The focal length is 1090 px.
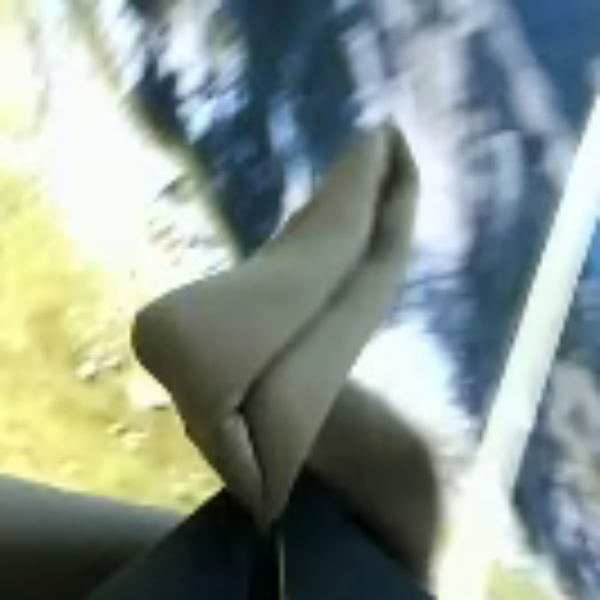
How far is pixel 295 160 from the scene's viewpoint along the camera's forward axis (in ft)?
1.16

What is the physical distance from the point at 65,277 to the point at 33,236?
1.5 cm

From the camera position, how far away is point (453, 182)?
0.40 m

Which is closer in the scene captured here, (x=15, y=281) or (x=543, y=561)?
(x=15, y=281)

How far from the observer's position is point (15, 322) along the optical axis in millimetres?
300

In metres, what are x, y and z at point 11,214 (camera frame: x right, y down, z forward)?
(-0.081, -0.024, 0.300)

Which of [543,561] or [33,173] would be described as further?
[543,561]

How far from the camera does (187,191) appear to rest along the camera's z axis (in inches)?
13.05

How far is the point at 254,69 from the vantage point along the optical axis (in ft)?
1.13

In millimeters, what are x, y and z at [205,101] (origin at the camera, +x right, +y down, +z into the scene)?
(-29, -61, 335)

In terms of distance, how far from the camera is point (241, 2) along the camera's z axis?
341mm

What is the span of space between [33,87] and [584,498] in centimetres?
27.4

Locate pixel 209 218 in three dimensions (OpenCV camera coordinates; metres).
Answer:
(-0.028, -0.025, 0.336)

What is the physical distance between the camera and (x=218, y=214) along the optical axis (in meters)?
0.34

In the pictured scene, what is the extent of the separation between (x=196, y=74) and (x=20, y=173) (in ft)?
0.21

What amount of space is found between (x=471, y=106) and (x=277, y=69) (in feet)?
0.28

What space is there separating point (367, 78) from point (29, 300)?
0.14m

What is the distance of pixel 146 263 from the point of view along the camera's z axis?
32.4 centimetres

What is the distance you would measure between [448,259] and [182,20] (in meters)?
0.13

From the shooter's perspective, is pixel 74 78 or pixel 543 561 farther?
pixel 543 561

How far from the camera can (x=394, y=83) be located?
37.8 cm
